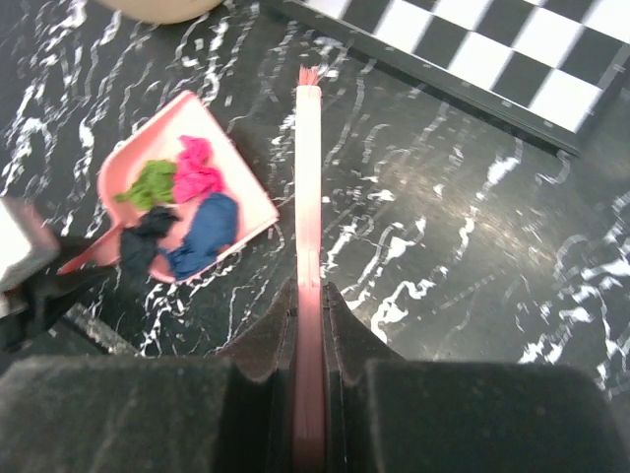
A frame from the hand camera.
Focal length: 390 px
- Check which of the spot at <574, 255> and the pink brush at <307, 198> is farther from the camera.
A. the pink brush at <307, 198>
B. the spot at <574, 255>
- B
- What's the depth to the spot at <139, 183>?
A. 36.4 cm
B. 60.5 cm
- A
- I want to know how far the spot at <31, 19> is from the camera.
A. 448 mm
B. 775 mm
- A
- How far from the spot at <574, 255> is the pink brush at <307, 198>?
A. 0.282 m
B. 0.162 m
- A
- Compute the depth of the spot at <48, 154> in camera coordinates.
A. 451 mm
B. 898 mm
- A
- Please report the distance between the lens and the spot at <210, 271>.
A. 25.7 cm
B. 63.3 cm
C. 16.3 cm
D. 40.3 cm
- D
